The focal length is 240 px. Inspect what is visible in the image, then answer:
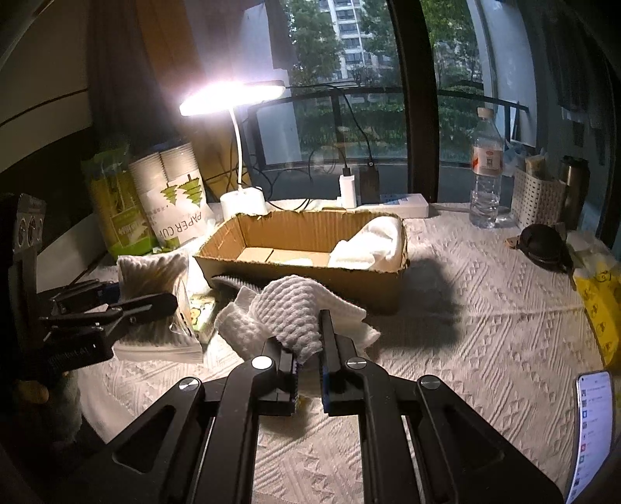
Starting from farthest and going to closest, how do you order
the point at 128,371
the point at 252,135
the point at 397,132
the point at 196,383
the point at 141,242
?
the point at 252,135
the point at 397,132
the point at 141,242
the point at 128,371
the point at 196,383

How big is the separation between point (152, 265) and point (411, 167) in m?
0.555

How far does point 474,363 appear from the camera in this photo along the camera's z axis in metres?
0.170

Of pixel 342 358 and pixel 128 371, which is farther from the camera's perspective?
pixel 128 371

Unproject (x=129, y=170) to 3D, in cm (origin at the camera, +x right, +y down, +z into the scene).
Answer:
(-35.6, -16.6, 36.3)

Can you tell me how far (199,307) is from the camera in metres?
0.265

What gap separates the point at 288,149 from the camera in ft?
1.938

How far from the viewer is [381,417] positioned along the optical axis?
0.169ft

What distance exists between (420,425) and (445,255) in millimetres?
320

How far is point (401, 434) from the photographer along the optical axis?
4.4 centimetres

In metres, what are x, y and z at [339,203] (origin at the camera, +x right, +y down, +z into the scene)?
(0.066, -0.103, 0.481)

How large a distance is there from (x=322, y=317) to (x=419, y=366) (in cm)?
14.9

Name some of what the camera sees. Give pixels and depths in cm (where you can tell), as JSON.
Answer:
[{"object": "phone", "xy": [590, 430]}, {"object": "white waffle cloth", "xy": [287, 310], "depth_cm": 10.3}, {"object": "box", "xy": [349, 284], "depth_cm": 23.6}, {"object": "water bottle", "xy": [485, 175]}]

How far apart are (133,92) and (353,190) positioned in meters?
0.624

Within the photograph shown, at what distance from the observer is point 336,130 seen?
54.0cm

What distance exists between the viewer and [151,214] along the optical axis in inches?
16.04

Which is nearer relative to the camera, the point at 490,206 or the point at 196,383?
the point at 196,383

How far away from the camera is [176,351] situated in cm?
14.8
